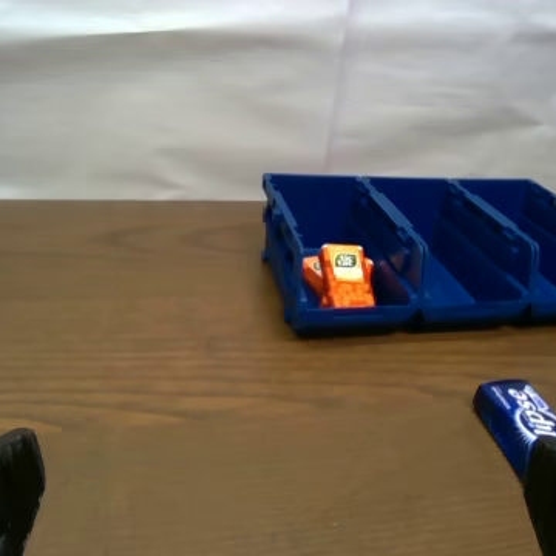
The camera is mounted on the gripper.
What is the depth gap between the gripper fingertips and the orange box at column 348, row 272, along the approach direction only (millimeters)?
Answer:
301
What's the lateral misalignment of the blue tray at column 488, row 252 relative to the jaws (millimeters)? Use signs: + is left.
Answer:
-171
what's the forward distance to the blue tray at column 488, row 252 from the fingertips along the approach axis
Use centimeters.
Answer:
35.6
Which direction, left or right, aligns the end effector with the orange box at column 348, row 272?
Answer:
right
